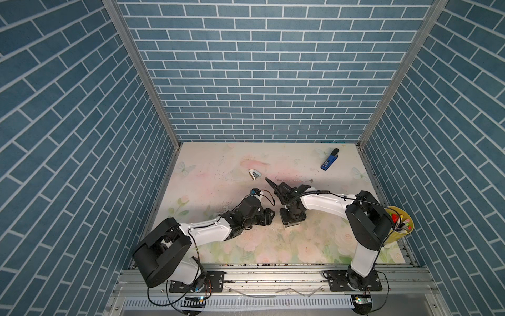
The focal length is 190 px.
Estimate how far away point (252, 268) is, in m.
0.807
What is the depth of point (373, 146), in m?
1.169
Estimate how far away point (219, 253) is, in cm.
82.4
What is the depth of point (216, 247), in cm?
83.7
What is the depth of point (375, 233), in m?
0.485
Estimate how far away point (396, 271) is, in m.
0.795
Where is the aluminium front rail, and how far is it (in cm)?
(307, 279), 76.8 cm
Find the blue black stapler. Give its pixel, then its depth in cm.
(327, 163), 110.3 cm
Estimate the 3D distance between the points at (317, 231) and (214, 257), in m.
0.469
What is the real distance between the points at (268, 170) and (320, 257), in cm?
51.0
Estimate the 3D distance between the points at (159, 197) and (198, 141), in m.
0.416
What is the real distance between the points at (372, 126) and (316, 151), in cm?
35.7
